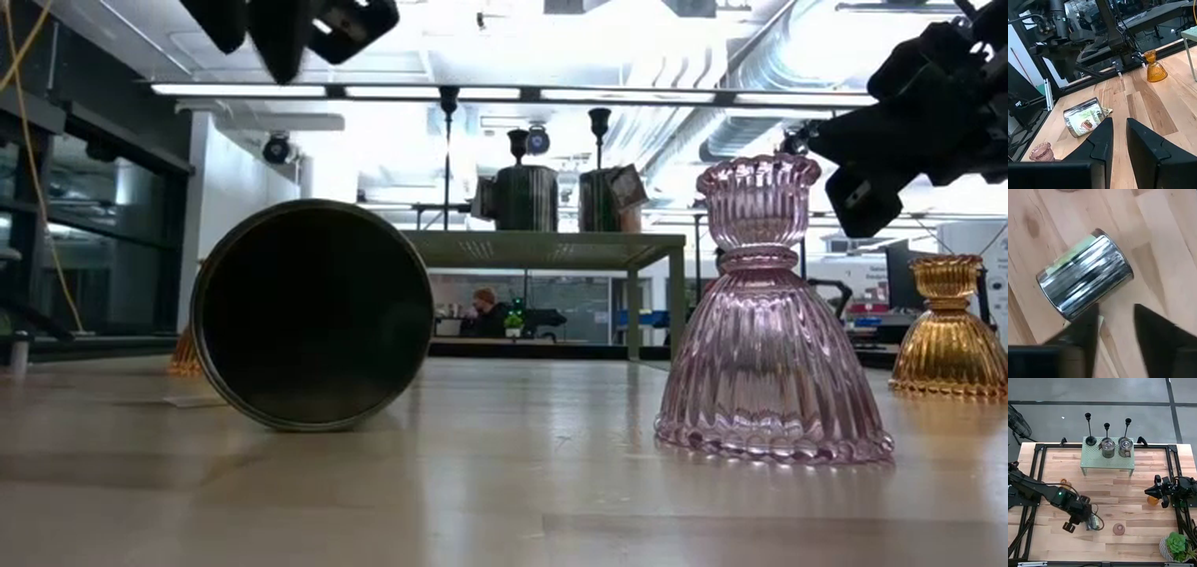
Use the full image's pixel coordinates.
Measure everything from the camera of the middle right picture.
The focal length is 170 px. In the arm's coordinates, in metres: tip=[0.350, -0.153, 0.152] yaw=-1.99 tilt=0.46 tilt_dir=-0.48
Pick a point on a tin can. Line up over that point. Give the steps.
Tin can: pixel (1085, 281)
Where the gripper would land: (1105, 308)
Error right in the picture: about -0.025 m
Error up in the picture: about 0.031 m
Picture right, in the arm's axes = (cos(yaw), sin(yaw)) = (cos(-1.99), sin(-1.99)) = (-0.407, -0.913)
Picture up, in the arm's axes = (-sin(yaw), cos(yaw)) = (0.913, -0.407)
Move = error right * picture right + error up * picture up = -0.025 * (-0.407, -0.913) + 0.031 * (0.913, -0.407) = (0.038, 0.010) m
Goal = tip + move = (0.350, -0.153) + (0.038, 0.010) = (0.388, -0.143) m
Length of the move = sqrt(0.038^2 + 0.010^2) = 0.039 m
Lined up before moving (within 0.02 m)? 0.039 >= 0.02, so no
